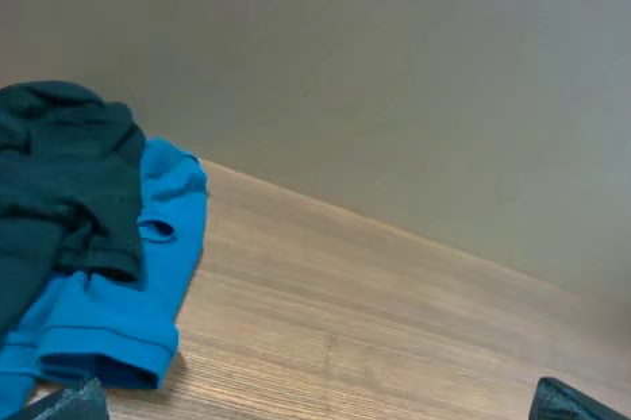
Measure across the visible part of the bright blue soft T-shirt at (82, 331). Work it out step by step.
Real span ≈ 10.0 cm
Edge pixels: (38, 299), (156, 387)
Apparent span = √((156 − 38)² + (387 − 299)²) = 147 px
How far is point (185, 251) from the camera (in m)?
0.394
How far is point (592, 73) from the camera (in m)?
0.530
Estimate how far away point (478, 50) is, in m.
0.519
